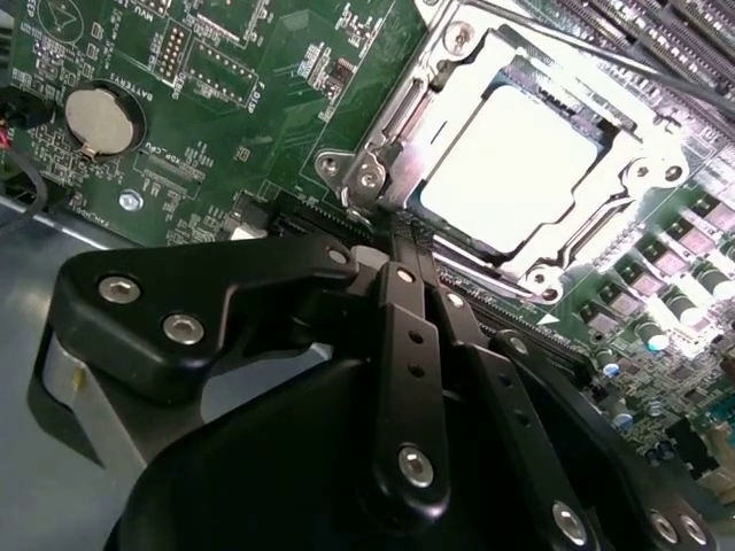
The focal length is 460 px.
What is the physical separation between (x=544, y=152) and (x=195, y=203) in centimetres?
11.3

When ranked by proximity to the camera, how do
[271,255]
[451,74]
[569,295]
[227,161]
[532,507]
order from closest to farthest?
[532,507], [271,255], [451,74], [227,161], [569,295]

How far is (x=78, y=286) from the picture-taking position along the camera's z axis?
0.229 feet

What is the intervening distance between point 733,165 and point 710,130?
0.016 metres

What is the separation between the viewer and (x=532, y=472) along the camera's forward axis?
70 mm

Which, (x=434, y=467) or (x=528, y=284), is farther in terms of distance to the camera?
(x=528, y=284)

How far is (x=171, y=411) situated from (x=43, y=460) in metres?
0.224

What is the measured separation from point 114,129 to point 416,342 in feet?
0.368

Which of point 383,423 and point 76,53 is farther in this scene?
point 76,53

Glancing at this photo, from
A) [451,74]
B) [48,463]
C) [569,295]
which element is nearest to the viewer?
[451,74]

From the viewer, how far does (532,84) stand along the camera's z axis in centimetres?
12.6

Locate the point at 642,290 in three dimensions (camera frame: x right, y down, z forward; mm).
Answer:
(98, 6, 160)

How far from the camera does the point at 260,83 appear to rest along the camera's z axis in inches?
5.26

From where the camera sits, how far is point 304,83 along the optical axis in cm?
13.3

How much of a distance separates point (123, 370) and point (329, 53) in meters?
0.102

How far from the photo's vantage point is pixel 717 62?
12.5 centimetres

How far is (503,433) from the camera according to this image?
77 millimetres

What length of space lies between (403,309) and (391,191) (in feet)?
0.178

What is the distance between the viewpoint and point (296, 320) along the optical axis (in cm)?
10.7

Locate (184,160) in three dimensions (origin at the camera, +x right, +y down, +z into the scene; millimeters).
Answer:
(-59, -37, 147)

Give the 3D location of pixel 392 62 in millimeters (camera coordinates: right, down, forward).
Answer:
(8, -60, 129)

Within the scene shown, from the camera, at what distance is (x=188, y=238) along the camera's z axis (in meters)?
0.163

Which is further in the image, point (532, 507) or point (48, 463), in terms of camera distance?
point (48, 463)
